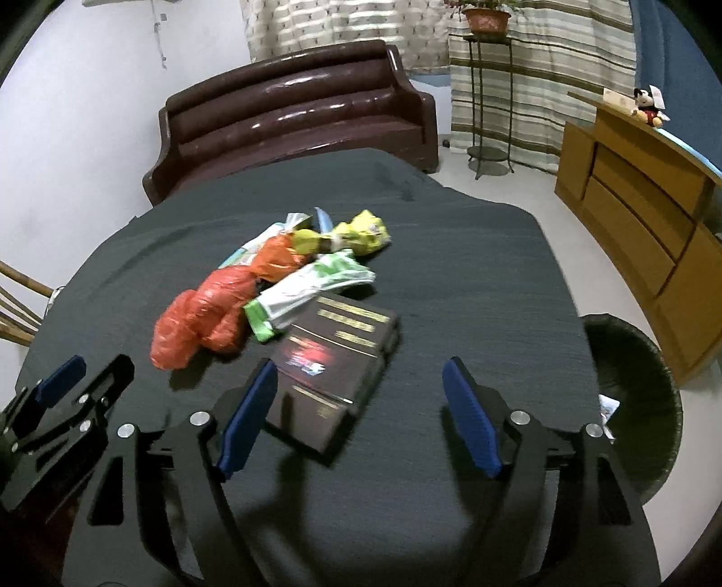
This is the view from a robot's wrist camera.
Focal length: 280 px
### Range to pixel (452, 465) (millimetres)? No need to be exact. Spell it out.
One hundred eight millimetres

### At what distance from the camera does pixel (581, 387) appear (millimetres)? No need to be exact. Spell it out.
One hundred seventeen millimetres

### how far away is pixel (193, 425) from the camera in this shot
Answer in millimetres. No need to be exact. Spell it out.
Sixty-two millimetres

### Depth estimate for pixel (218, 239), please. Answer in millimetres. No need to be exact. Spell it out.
Two hundred eighty-seven millimetres

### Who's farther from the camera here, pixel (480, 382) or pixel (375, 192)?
Pixel (375, 192)

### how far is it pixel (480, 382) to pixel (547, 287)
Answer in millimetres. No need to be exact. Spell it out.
Ninety-six millimetres

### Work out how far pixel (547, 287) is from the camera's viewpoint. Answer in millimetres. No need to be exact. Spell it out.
One hundred seventy-two millimetres

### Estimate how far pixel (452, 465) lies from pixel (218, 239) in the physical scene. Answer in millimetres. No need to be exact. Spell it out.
Three hundred nine millimetres

